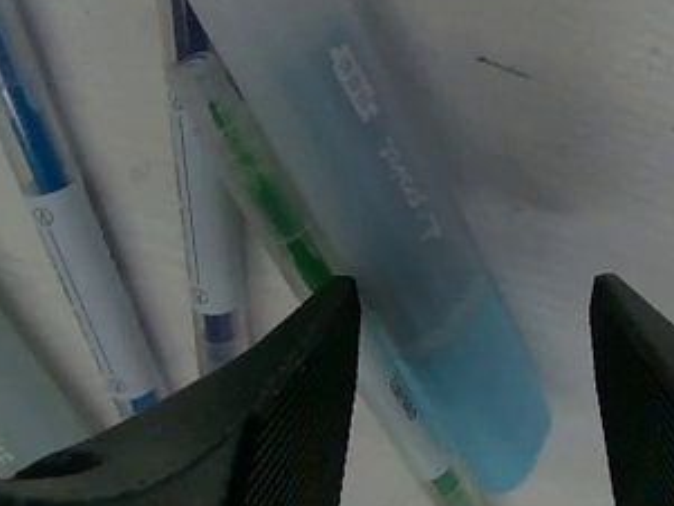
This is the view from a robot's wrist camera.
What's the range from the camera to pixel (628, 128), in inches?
5.9 inches

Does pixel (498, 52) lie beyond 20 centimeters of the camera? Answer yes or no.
no

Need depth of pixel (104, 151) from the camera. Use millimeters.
164 millimeters

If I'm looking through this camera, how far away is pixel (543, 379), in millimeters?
187 millimeters

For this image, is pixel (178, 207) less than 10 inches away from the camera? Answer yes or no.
yes

